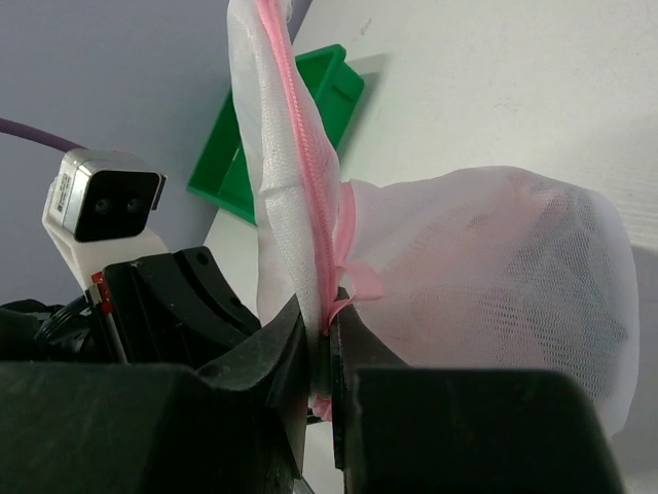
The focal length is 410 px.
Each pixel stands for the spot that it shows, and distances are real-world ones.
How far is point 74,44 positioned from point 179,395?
0.800 meters

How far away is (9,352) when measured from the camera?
20.6 centimetres

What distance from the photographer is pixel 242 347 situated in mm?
88

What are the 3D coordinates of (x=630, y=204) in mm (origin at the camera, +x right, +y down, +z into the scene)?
(184, -26, 251)

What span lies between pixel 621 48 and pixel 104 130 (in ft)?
2.375

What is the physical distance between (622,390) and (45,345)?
0.309 meters

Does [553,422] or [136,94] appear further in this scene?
[136,94]

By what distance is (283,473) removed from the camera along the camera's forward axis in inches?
2.92

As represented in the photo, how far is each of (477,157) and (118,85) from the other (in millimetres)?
626

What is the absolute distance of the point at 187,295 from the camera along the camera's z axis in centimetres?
20.2

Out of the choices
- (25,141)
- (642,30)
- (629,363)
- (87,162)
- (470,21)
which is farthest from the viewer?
(25,141)

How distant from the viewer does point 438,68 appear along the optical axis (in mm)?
433

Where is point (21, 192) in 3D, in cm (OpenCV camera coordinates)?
(-50.7, -8.3, 63.9)

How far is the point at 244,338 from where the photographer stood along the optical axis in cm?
19.8

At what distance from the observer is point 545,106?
0.320 m

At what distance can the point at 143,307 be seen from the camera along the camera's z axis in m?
0.192

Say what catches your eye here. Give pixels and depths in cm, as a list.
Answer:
- pink zipper [308, 154]: 11.1 cm

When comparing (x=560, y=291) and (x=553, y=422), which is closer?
(x=553, y=422)
